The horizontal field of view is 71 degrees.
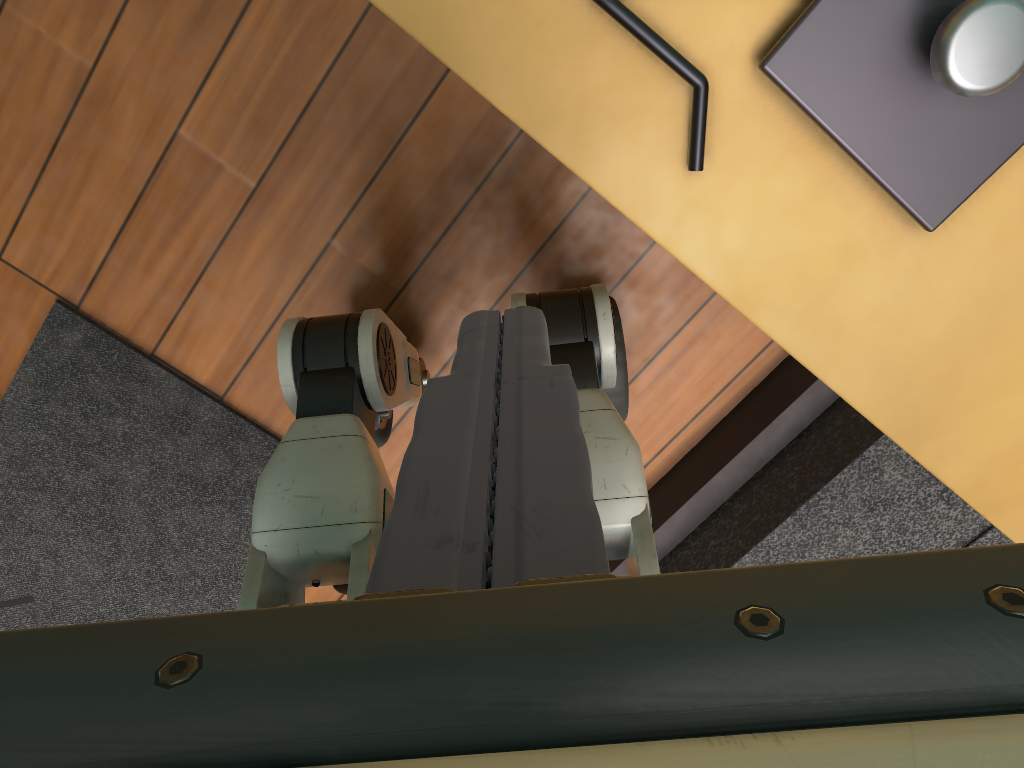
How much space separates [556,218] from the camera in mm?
1163

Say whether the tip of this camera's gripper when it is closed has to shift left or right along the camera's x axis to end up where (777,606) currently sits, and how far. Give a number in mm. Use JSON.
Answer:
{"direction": "right", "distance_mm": 28}

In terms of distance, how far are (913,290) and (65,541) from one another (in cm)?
157.3

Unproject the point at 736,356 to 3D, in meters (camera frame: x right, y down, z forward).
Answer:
(0.396, -0.048, 1.262)

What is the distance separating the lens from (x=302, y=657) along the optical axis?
7.3 centimetres

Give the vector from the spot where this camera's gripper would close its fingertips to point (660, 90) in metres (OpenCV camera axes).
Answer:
(0.059, -0.103, 0.069)

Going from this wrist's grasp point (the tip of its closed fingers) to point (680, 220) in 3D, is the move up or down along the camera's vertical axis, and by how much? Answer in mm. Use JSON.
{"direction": "up", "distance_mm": 57}

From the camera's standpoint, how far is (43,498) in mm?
1376

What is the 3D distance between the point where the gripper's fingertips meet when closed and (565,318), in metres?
0.563

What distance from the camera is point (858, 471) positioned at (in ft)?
3.466

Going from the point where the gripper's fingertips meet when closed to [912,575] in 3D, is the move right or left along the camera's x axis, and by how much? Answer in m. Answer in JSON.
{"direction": "right", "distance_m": 0.043}

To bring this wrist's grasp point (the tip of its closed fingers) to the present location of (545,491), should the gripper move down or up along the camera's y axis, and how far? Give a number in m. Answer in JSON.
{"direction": "down", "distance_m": 0.028}

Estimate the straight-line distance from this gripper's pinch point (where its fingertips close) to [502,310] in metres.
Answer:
1.028

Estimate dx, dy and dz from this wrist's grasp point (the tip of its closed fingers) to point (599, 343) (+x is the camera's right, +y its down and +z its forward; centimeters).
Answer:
(9.4, -3.2, 55.2)

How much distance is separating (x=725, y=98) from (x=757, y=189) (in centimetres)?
3.9

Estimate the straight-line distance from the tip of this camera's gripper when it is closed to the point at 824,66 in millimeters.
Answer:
166

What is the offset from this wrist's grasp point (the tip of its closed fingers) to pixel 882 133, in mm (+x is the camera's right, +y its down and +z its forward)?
(142, -85, 64)

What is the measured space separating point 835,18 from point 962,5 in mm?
39

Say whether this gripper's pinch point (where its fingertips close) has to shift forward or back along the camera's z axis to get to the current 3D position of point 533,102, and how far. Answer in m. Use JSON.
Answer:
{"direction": "forward", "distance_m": 0.071}

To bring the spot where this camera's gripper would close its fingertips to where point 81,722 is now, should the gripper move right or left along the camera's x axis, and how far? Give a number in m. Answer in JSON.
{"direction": "left", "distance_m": 0.040}
